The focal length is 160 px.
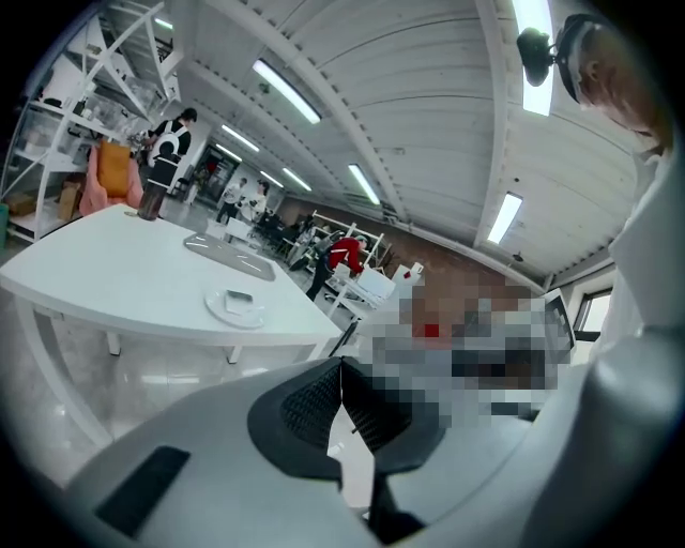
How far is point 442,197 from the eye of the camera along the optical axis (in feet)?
8.56

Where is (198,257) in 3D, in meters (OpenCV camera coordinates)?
(-0.453, -0.055, 0.416)

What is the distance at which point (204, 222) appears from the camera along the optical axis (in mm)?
3402

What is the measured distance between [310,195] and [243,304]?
19.729ft

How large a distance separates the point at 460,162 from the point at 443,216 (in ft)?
5.35

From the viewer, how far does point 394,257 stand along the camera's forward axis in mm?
4152

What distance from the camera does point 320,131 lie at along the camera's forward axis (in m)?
2.54

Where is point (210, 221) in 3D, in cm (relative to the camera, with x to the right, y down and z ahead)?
(-214.0, -88.1, 215.9)

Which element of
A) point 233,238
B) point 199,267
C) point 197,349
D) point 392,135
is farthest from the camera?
point 233,238

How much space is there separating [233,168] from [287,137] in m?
3.13

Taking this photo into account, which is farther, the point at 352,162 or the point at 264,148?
the point at 264,148

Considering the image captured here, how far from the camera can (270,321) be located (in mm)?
365

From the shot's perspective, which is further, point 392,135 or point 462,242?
point 462,242

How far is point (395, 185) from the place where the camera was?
317.4 centimetres

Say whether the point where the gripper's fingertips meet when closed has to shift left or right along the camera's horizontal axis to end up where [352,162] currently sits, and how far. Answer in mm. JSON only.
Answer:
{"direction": "right", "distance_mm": 245}

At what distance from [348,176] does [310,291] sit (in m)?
3.37

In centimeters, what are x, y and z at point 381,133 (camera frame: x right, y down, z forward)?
(61.4, -215.8, 196.5)

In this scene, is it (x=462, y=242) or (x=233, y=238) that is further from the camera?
(x=462, y=242)

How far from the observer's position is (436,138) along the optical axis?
5.101ft

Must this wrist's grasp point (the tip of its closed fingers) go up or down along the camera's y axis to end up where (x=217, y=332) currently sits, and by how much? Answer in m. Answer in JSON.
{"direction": "down", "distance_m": 0.050}

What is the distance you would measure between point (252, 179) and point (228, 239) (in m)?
3.98

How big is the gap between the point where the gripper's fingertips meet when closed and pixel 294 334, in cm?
32.4

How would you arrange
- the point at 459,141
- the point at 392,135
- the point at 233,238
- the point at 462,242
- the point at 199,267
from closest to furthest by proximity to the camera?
the point at 199,267 < the point at 459,141 < the point at 392,135 < the point at 233,238 < the point at 462,242

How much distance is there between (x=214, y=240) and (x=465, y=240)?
459.9cm

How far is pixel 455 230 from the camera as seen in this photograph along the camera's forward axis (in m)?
3.30

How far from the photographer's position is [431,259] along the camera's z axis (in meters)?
3.66

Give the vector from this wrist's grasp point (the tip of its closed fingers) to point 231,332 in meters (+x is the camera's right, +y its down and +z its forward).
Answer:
(-0.212, 0.054, 0.150)
